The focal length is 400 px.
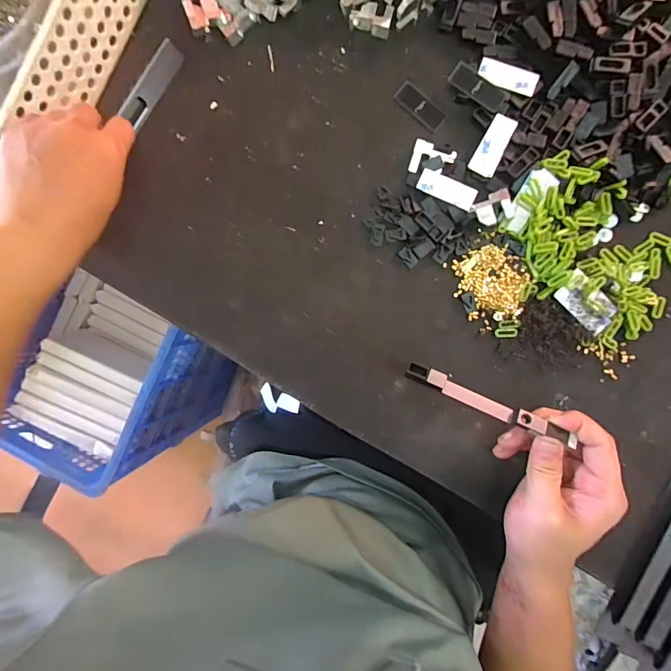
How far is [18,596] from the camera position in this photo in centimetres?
22.5

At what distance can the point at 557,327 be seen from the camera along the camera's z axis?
354 millimetres

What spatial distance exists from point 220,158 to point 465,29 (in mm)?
248

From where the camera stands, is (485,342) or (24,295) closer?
(24,295)

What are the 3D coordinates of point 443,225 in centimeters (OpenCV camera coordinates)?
(9.8, -9.9, 36.0)

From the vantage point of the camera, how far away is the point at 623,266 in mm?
351

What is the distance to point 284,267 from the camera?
0.382 metres

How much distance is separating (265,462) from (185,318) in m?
0.217

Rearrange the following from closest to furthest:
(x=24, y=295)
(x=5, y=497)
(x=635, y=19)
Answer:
(x=24, y=295) < (x=635, y=19) < (x=5, y=497)

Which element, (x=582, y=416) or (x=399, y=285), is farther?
(x=399, y=285)

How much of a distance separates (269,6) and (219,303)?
274 millimetres

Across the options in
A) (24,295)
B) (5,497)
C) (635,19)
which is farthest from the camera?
(5,497)

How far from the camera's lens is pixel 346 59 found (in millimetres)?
368

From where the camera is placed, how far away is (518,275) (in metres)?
0.357

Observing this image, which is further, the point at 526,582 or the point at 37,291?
the point at 526,582

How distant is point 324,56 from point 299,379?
0.990 feet

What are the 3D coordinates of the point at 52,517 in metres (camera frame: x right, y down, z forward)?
(-0.773, 0.495, 1.088)

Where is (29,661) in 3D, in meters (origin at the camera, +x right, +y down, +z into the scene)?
(-0.143, 0.153, 0.187)

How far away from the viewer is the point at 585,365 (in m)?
0.360

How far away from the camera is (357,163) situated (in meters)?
0.371

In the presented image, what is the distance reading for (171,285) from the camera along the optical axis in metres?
0.387

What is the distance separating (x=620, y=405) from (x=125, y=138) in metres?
0.489

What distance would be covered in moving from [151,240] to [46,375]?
491 millimetres
